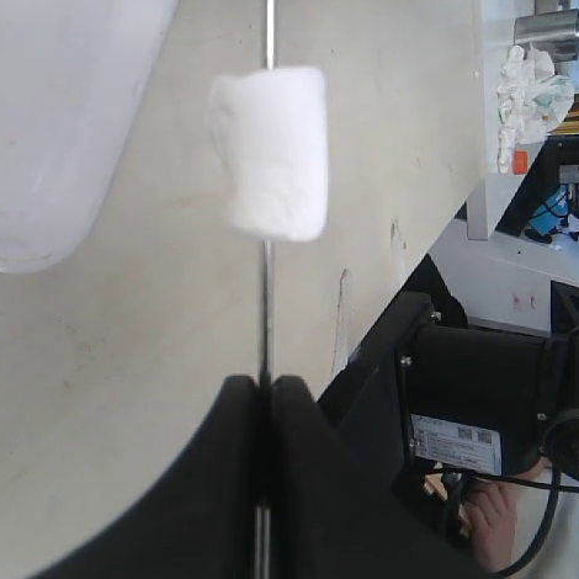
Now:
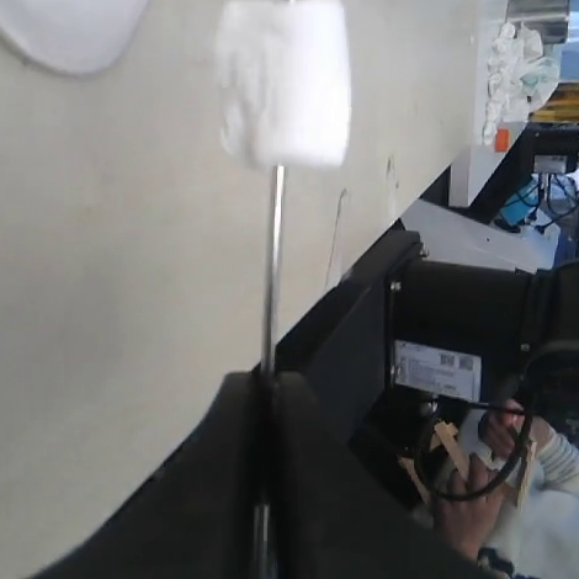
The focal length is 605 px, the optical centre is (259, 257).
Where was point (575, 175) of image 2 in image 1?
out of view
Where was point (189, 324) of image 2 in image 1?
hidden
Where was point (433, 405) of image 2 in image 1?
[457, 475]
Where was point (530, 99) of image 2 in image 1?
[546, 118]
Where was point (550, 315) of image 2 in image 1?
[566, 385]
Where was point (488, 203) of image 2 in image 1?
[517, 214]
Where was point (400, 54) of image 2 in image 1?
[396, 119]
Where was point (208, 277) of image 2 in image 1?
[201, 408]
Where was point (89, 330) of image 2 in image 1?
[75, 504]
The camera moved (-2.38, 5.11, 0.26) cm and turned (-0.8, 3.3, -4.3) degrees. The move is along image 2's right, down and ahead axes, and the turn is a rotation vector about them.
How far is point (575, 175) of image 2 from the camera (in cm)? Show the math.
Same point in image 1: out of view, so can't triangulate
Depth: about 129.0 cm
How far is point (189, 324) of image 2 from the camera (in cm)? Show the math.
Same point in image 1: hidden, so can't triangulate
Depth: about 25.4 cm
